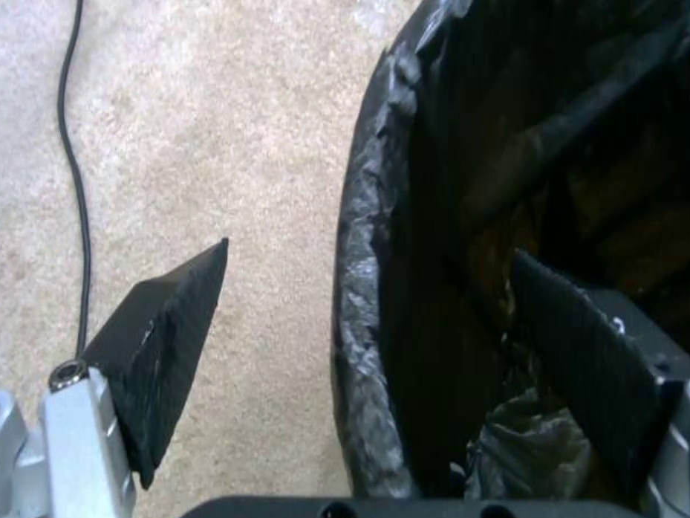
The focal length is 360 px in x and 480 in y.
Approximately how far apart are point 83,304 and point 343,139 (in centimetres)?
29.7

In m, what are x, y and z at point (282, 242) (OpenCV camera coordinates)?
(-0.066, -0.013, 0.381)

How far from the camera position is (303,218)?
0.391 metres

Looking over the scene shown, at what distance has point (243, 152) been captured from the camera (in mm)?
410

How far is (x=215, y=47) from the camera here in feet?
1.488

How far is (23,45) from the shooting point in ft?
1.392

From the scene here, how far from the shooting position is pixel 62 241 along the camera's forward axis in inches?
14.06

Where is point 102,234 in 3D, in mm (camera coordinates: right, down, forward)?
(-248, -19, 364)

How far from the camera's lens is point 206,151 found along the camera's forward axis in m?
0.406

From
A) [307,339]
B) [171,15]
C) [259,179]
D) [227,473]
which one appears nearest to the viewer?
[227,473]

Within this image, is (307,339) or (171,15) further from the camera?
(171,15)

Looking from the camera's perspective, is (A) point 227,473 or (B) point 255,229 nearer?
(A) point 227,473

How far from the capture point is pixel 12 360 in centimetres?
32.1

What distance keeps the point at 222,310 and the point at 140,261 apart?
0.093m

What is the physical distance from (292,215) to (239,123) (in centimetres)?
11.0

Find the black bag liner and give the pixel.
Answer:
[371, 306]

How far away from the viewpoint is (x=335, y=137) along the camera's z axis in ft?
1.401
